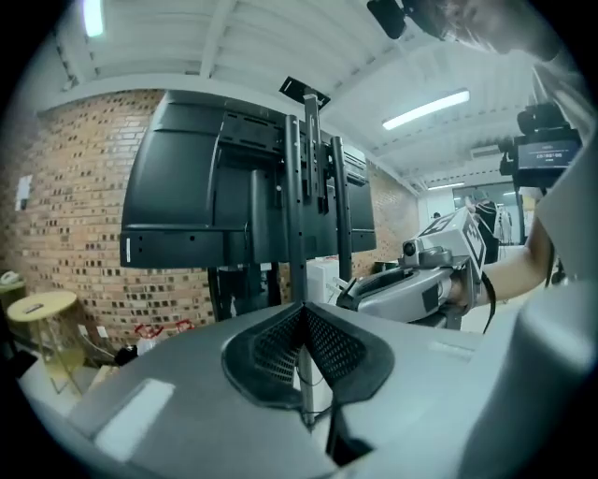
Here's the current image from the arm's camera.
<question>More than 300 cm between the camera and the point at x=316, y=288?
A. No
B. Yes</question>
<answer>A</answer>
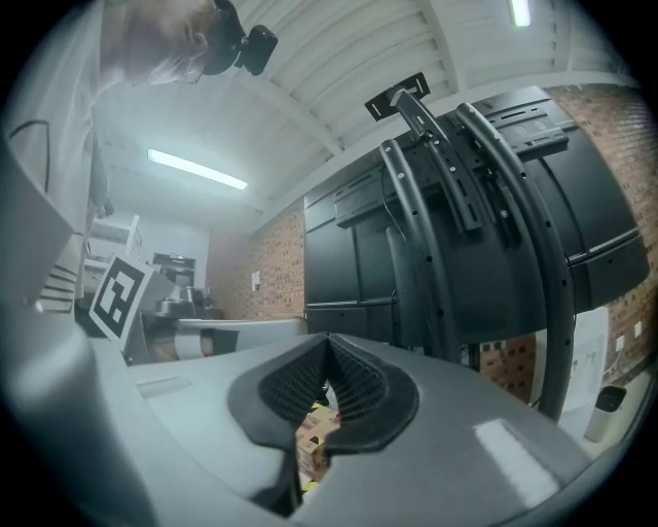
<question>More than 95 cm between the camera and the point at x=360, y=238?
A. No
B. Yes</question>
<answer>A</answer>
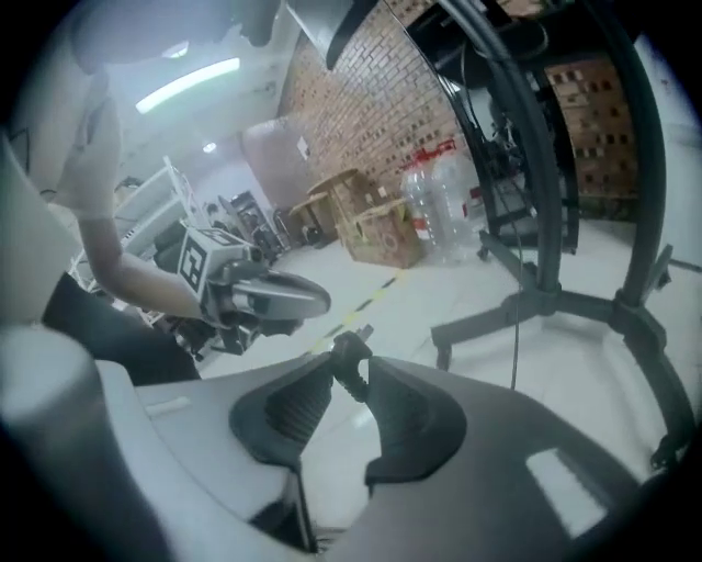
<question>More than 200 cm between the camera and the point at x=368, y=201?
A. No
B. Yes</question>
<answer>A</answer>
